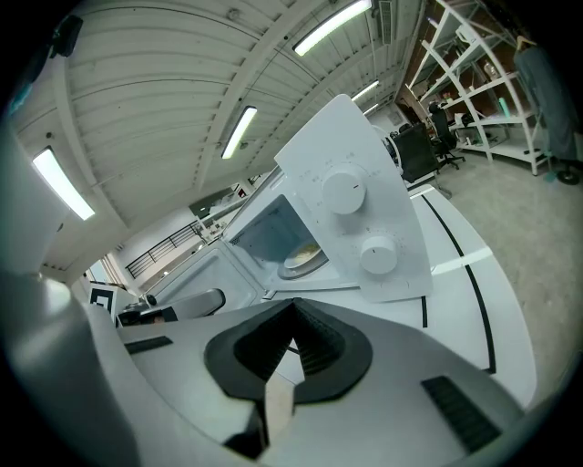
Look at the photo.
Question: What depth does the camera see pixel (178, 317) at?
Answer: 114 mm

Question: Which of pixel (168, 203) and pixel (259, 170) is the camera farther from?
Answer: pixel (259, 170)

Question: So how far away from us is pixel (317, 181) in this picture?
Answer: 134 mm

